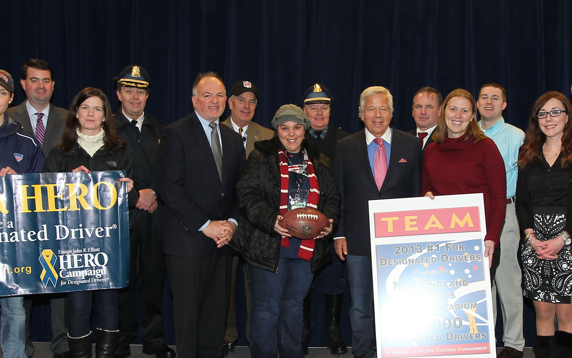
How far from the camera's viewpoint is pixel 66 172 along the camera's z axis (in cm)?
309

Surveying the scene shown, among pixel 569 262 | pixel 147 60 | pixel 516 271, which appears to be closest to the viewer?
pixel 569 262

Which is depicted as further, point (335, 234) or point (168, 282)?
point (168, 282)

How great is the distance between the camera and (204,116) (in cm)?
331

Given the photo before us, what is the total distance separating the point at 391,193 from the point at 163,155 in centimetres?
136

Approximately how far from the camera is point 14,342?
3205 mm

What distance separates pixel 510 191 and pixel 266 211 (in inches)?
64.9

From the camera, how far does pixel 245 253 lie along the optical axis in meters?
3.28

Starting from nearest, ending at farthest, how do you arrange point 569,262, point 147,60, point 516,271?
point 569,262 → point 516,271 → point 147,60

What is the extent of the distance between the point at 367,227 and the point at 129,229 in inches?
54.7

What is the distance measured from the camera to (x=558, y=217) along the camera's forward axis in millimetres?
2998

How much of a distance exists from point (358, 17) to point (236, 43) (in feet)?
3.22

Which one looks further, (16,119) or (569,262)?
(16,119)

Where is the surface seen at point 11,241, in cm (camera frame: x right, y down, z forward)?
(-148, 34, 303)

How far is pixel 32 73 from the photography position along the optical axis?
12.6ft

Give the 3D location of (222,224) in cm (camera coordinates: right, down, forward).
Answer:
(-37, 27, 326)

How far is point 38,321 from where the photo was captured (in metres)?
4.48

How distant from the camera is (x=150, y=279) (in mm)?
3949

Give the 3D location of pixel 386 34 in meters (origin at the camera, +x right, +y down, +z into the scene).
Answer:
(0.80, -1.13, 4.45)

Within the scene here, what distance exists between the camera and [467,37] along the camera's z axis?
437cm

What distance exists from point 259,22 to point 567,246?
284 cm

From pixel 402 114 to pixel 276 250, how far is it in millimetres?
1836

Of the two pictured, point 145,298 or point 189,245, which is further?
point 145,298
